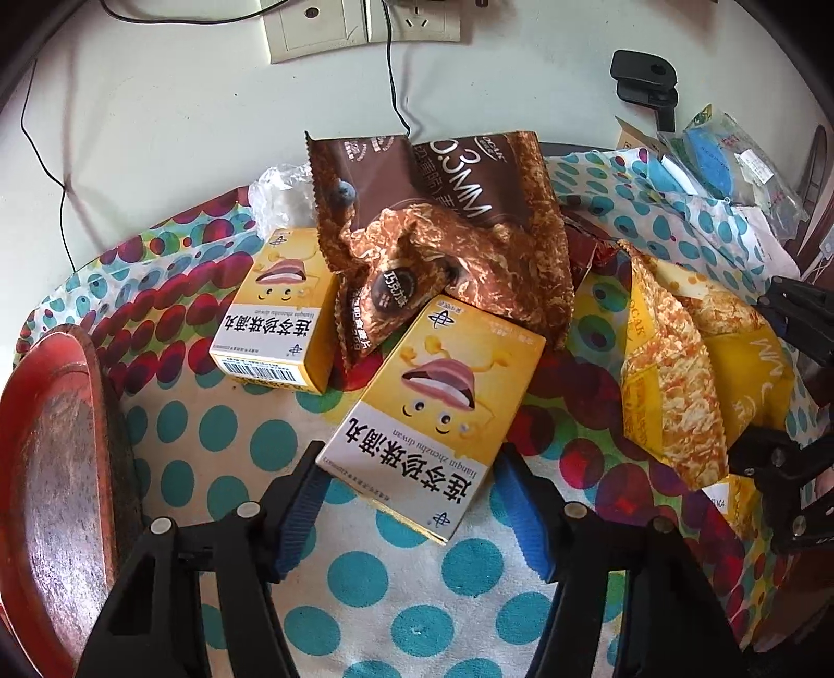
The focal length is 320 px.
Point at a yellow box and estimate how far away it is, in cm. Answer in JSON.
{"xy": [422, 418], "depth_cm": 10.4}
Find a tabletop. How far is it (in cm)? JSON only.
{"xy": [396, 600], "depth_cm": 9.7}
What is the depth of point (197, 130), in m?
0.172
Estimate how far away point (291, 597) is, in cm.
9.7
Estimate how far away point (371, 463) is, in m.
0.096
